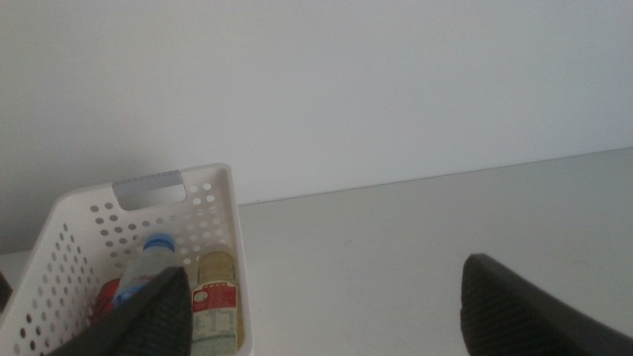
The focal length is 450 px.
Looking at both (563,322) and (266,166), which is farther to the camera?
(266,166)

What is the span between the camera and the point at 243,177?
25.27 inches

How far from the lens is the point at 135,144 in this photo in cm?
58.8

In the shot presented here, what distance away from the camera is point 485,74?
58.1 cm

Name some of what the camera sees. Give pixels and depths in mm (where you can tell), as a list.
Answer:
- red can (106,296)
- blue-capped clear bottle (146,265)
- yellow green-labelled bottle (217,296): 434 mm

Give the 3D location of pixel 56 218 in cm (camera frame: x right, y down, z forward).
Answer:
(-25.9, 3.7, 44.2)

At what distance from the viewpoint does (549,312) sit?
0.09 metres

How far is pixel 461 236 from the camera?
553mm

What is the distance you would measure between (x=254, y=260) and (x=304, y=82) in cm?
23.1

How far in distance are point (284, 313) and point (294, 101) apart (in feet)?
0.86

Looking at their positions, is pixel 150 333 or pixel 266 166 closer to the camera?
pixel 150 333

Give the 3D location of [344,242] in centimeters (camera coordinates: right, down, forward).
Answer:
(3.0, 8.0, 56.8)

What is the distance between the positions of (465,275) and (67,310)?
421 mm

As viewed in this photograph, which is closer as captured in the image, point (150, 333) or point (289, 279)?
point (150, 333)

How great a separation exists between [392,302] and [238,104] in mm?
304

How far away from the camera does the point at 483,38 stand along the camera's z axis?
1.803 ft

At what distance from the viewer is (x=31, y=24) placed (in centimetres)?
48.2

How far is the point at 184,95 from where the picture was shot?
21.80 inches
